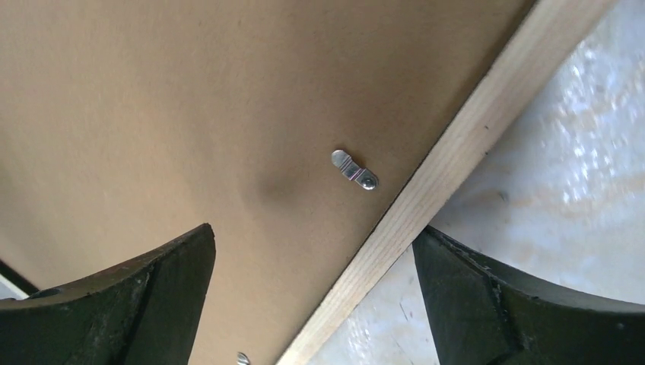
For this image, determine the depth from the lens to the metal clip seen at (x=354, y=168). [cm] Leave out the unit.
14.3

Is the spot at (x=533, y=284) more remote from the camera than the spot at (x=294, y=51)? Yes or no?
no

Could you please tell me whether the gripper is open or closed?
It is open.

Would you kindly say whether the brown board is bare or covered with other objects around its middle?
The brown board is mostly bare, with just a small metal clip near its edge.

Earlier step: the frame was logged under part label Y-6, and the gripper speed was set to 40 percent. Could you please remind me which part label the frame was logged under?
Y-6

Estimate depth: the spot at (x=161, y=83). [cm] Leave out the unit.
16.3

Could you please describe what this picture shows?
Two dark gripper fingers are positioned over a brown board with a pale wooden edge and small metal clips, resting on a light, mottled surface.

